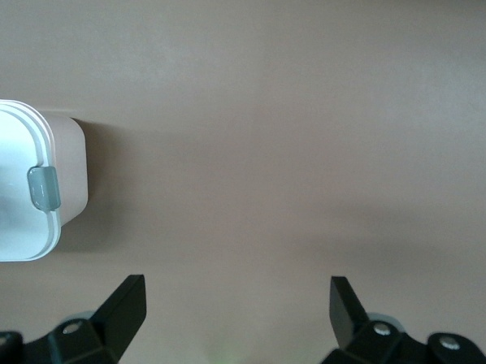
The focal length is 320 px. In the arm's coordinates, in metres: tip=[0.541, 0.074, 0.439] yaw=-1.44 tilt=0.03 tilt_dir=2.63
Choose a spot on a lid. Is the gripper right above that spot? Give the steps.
Lid: at (29, 193)
Spot straight below the gripper: (258, 168)
Gap right in the image ≈ -0.326 m
Gap up in the image ≈ -0.010 m
Image right, in the arm's axes = (cos(yaw), sin(yaw)) = (cos(-1.44), sin(-1.44)) = (0.130, -0.991)
Image up, in the arm's axes = (-sin(yaw), cos(yaw)) = (0.991, 0.130)
Move = gap right × image right + gap up × image up = -0.326 × (0.130, -0.991) + (-0.010) × (0.991, 0.130) = (-0.052, 0.322) m
New position = tip + move = (0.541, 0.074) + (-0.052, 0.322) = (0.489, 0.396) m
Length of the move = √((-0.052)² + 0.322²) = 0.326 m
Lined up (within 0.02 m)? 0.326 ≥ 0.02, so no
